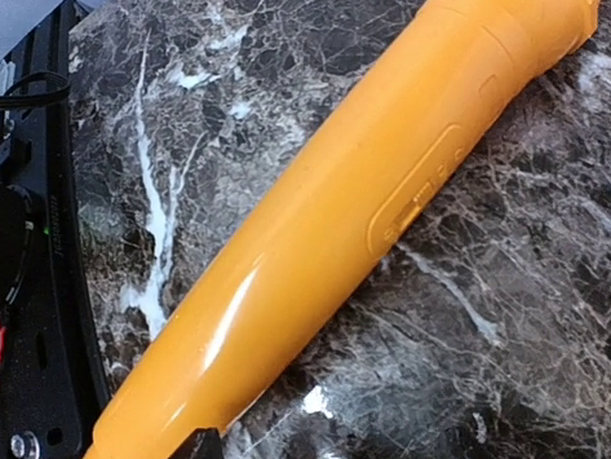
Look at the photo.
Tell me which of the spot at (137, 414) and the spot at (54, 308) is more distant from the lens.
the spot at (54, 308)
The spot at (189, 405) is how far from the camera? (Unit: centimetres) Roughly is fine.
11 centimeters
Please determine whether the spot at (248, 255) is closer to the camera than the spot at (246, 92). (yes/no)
yes
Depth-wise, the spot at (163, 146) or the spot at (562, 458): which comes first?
the spot at (562, 458)
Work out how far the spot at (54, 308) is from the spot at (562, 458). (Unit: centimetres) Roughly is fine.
18 centimeters
